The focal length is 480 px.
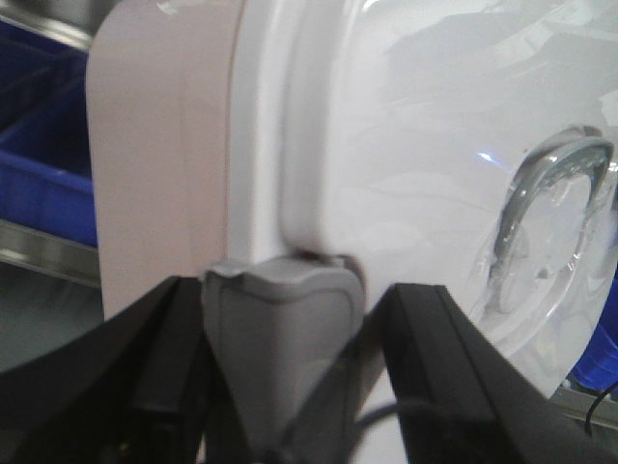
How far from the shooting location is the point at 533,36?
13.6 centimetres

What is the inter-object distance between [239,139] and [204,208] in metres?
0.020

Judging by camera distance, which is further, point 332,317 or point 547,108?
point 547,108

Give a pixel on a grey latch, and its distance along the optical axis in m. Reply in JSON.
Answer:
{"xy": [279, 338], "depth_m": 0.089}

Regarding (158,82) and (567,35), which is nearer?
(158,82)

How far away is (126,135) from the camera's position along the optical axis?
12.2cm

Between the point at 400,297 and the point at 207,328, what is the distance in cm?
4.1

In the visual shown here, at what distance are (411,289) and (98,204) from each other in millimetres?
91

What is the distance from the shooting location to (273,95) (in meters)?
0.093

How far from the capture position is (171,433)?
74 millimetres

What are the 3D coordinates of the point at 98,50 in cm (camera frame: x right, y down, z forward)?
(-5.2, -4.1, 12.4)

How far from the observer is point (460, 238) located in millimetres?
144

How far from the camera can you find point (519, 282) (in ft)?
0.618

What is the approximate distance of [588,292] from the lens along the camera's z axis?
0.264 meters

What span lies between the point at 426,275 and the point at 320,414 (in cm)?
5.2

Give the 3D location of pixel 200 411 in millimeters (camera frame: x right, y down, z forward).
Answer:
(-19, 39, 92)

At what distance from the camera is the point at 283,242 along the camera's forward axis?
102mm

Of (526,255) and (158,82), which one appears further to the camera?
(526,255)

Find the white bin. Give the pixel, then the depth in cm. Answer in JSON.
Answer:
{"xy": [386, 145], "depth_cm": 10.7}
